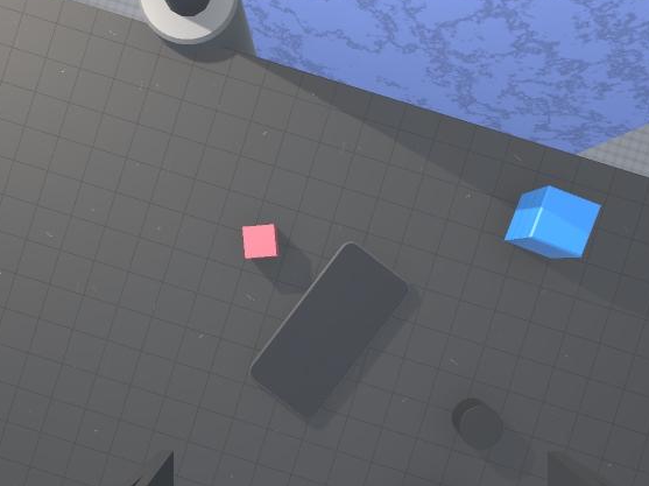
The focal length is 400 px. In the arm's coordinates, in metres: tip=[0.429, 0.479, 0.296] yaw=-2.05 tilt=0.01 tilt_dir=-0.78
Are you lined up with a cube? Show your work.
Cube: at (260, 241)
Going straight down, the gripper lands at: (327, 330)
Offset right in the picture ≈ -0.058 m
Offset up in the picture ≈ 0.080 m
Picture right, in the arm's axes = (cos(yaw), sin(yaw)) = (cos(-2.05), sin(-2.05)) = (-0.461, -0.887)
Picture up, in the arm's axes = (-sin(yaw), cos(yaw)) = (0.887, -0.461)
Move = offset right · picture right + offset up · picture up = -0.058 · (-0.461, -0.887) + 0.080 · (0.887, -0.461) = (0.098, 0.015) m
New position = tip + move = (0.429, 0.479) + (0.098, 0.015) = (0.527, 0.494) m
Length of the move = √(0.098² + 0.015²) = 0.099 m
Lined up (within 0.02 m)? 0.099 ≥ 0.02, so no
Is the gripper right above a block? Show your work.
Block: at (552, 223)
Going straight down, the gripper lands at: (327, 330)
Offset right in the picture ≈ 0.182 m
Offset up in the picture ≈ 0.092 m
Picture right, in the arm's axes = (cos(yaw), sin(yaw)) = (cos(-2.05), sin(-2.05)) = (-0.461, -0.887)
Picture up, in the arm's axes = (-sin(yaw), cos(yaw)) = (0.887, -0.461)
Move = offset right · picture right + offset up · picture up = 0.182 · (-0.461, -0.887) + 0.092 · (0.887, -0.461) = (-0.002, -0.204) m
New position = tip + move = (0.429, 0.479) + (-0.002, -0.204) = (0.427, 0.275) m
Length of the move = √((-0.002)² + (-0.204)²) = 0.204 m
Lined up (within 0.02 m)? 0.204 ≥ 0.02, so no
